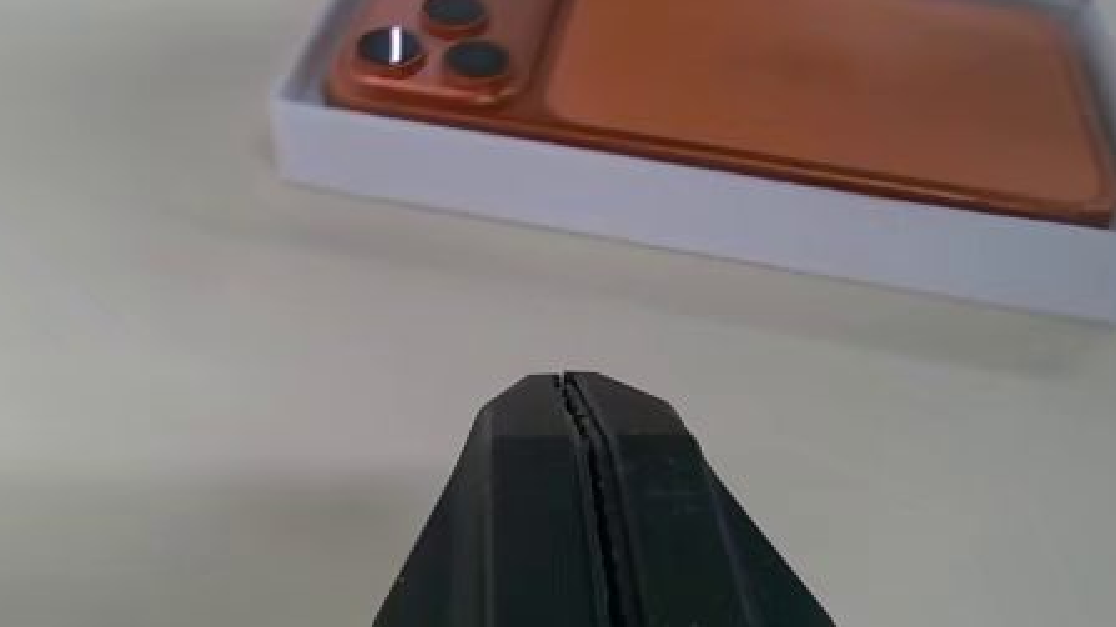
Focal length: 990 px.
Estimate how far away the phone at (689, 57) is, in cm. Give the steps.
Actual size: about 14.6 cm
Edges: (362, 5), (1096, 123)
Size in the image = sqrt((1096 - 362)^2 + (123 - 5)^2) = 743 px
Distance = focal length * actual size / size in the image = 990 * 14.6 / 743 = 19.5 cm
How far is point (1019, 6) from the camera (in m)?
0.213
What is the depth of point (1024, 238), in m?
0.170
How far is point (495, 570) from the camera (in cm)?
6.4
